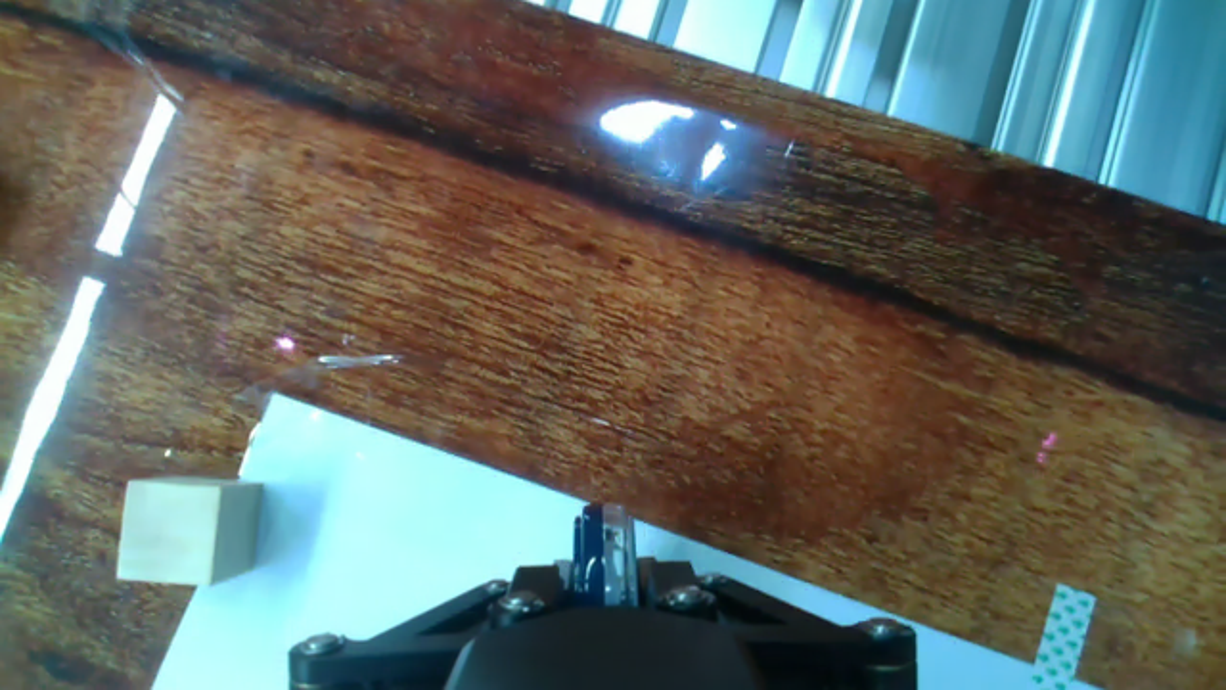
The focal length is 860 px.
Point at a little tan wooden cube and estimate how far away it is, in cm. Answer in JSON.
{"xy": [188, 529], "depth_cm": 26.3}
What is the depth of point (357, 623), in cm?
28.8
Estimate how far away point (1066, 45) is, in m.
0.307
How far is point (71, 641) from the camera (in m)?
0.290
